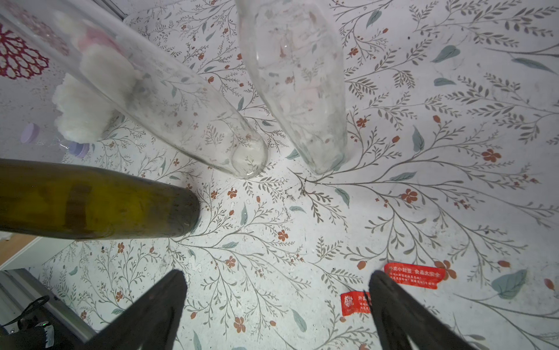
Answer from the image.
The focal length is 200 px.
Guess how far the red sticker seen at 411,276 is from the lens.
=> Its depth is about 8 inches.
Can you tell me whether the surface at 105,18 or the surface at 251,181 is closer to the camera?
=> The surface at 105,18, by the look of it.
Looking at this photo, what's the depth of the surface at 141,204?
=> Around 10 inches.
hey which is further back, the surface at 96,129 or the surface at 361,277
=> The surface at 96,129 is further away.
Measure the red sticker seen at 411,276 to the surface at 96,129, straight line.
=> It's about 25 inches.
